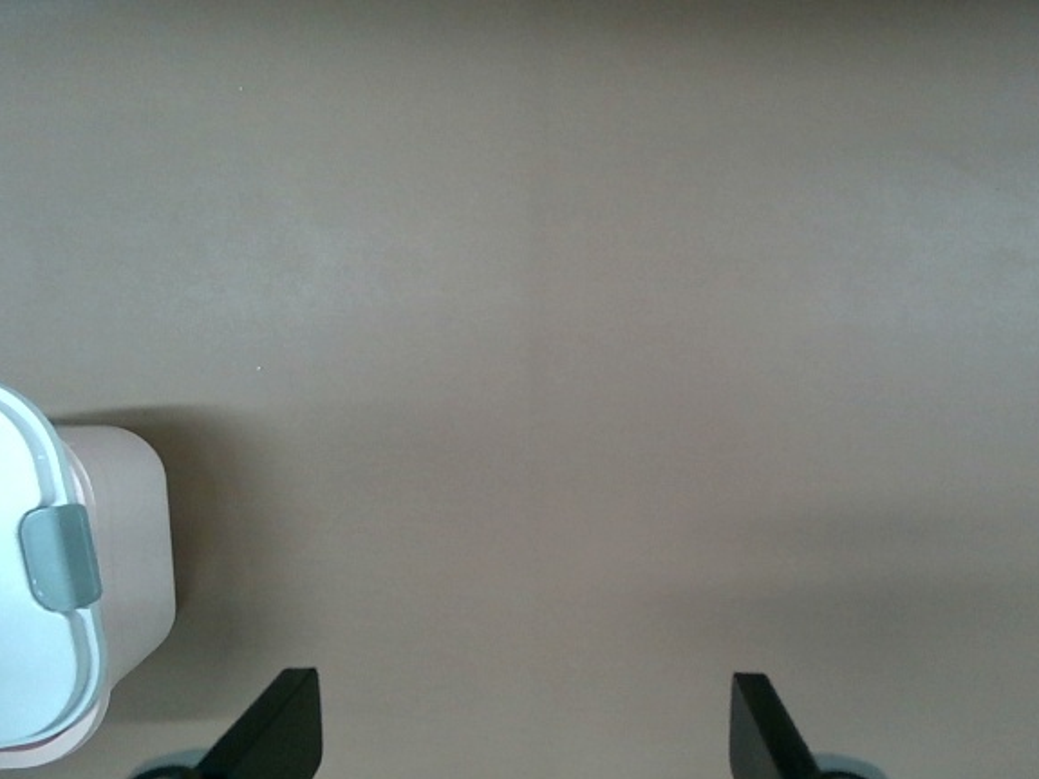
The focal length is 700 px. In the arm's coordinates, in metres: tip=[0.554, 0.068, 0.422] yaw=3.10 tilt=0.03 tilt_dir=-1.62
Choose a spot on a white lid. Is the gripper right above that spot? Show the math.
White lid: pixel (51, 642)
Where the gripper would land: (561, 467)
Offset right in the picture ≈ -0.314 m
Offset up in the picture ≈ -0.084 m
Picture right, in the arm's axes = (cos(yaw), sin(yaw)) = (cos(3.10), sin(3.10)) = (-0.999, 0.042)
Picture up, in the arm's axes = (-sin(yaw), cos(yaw)) = (-0.042, -0.999)
Move = offset right · picture right + offset up · picture up = -0.314 · (-0.999, 0.042) + (-0.084) · (-0.042, -0.999) = (0.317, 0.071) m
New position = tip + move = (0.554, 0.068) + (0.317, 0.071) = (0.871, 0.139) m
Distance to move = √(0.317² + 0.071²) = 0.325 m
Lined up (within 0.02 m)? 0.325 ≥ 0.02, so no
